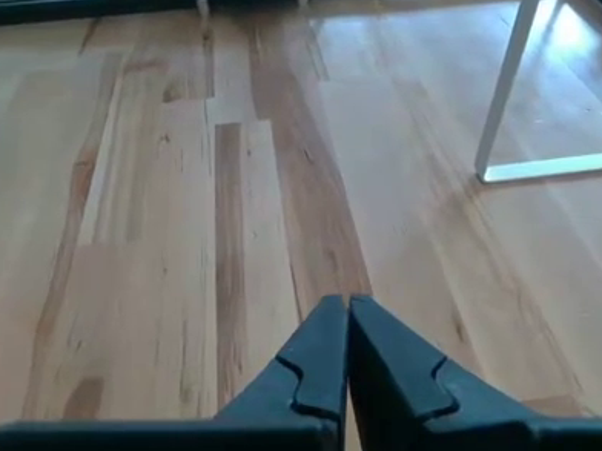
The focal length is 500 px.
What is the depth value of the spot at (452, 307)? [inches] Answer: Estimated at 10.7 in.
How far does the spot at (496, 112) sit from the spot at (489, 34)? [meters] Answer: 0.221 m
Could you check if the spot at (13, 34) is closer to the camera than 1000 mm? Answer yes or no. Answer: Yes
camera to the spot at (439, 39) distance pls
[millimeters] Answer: 476 mm.
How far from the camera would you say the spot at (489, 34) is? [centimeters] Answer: The depth is 47.9 cm.
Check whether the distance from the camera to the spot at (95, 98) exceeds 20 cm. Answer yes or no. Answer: Yes
